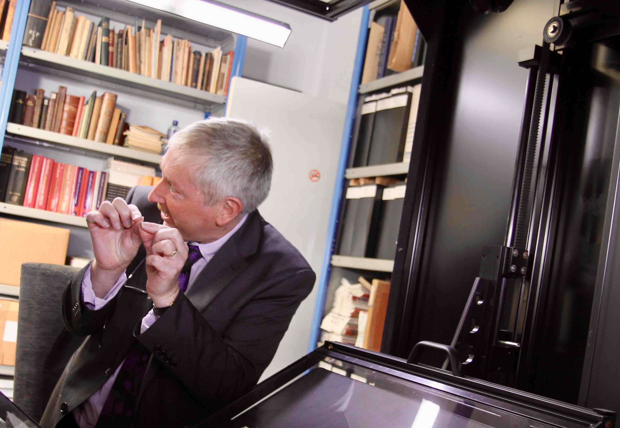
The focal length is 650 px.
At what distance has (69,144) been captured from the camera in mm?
3402

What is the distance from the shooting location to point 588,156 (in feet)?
4.24

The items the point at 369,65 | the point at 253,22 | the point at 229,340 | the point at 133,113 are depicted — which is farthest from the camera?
the point at 133,113

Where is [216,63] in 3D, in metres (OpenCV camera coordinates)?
(-0.55, -0.88, 3.82)

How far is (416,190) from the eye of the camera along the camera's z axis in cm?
162

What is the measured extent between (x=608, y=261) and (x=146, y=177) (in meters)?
2.85

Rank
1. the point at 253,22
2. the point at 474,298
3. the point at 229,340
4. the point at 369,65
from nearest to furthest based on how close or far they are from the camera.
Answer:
the point at 474,298
the point at 229,340
the point at 253,22
the point at 369,65

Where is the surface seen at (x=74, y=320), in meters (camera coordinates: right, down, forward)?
(-0.51, 0.23, 1.36)

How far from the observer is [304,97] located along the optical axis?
3.54 m

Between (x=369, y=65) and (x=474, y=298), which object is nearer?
(x=474, y=298)

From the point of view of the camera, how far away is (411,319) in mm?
1599

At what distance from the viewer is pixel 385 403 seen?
0.77 m

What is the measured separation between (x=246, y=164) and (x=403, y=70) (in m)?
1.64

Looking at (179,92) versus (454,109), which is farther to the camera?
(179,92)

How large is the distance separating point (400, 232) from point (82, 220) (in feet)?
7.64

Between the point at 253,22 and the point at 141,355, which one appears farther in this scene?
the point at 253,22

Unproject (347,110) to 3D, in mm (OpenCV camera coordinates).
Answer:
(187, -523, 3338)

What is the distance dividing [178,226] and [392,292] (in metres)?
0.56

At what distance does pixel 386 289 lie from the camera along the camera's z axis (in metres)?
2.90

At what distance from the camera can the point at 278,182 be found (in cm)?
343

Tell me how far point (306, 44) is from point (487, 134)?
10.8 feet

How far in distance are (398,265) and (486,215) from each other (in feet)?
0.80

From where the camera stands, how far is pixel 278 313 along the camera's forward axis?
59.1 inches
